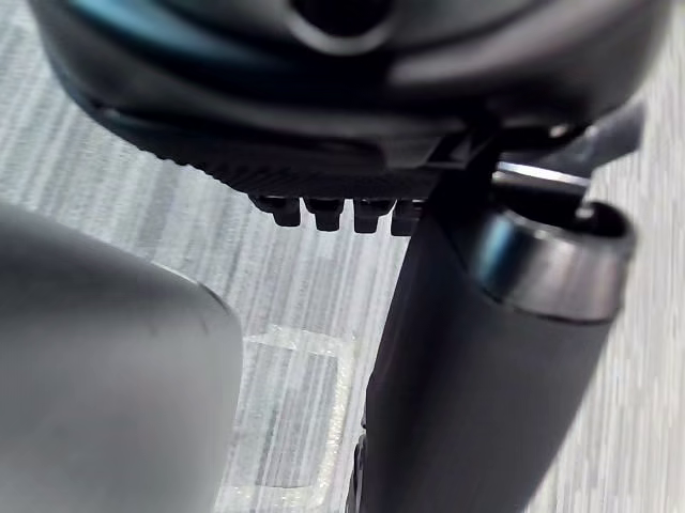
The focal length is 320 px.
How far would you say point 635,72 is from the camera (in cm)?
6.6

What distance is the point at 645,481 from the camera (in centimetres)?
81.9

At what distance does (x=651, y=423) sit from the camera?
2.792 ft

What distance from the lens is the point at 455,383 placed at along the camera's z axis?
4.9 cm

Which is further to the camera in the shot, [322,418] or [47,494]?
[322,418]

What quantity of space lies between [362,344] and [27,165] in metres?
0.614

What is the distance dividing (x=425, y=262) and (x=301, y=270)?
0.579 m

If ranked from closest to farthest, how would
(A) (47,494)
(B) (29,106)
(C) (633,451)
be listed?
1. (A) (47,494)
2. (B) (29,106)
3. (C) (633,451)

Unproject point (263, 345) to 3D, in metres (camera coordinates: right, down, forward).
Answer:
(-0.168, 0.133, 0.578)

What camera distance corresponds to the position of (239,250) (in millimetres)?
570

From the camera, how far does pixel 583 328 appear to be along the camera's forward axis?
45mm

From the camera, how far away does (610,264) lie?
4.5cm

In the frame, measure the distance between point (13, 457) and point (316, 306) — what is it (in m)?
0.495

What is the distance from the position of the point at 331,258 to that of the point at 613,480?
3.038 ft

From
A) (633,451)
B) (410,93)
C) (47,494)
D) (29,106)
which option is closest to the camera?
(410,93)

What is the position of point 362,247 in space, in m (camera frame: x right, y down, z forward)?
(0.012, -0.054, 0.684)

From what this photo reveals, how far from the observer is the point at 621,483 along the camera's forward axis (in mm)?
809

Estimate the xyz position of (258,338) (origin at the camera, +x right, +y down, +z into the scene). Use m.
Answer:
(-0.177, 0.119, 0.575)

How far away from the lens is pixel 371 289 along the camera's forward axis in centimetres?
68.8

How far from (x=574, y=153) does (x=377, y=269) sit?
651mm

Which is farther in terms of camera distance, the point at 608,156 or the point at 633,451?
the point at 633,451

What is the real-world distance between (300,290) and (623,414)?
0.925 metres

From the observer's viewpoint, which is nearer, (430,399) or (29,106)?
(430,399)
